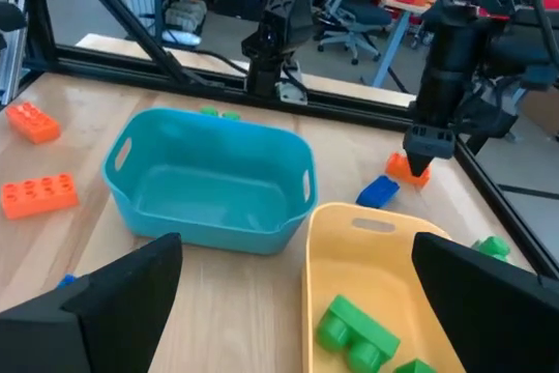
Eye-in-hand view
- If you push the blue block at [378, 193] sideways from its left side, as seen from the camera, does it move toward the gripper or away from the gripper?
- away from the gripper
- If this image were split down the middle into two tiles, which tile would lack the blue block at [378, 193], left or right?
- left
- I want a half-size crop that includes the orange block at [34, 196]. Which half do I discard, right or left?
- right
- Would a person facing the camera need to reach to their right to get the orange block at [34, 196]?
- yes
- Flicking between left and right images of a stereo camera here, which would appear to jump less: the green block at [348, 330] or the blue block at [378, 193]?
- the blue block
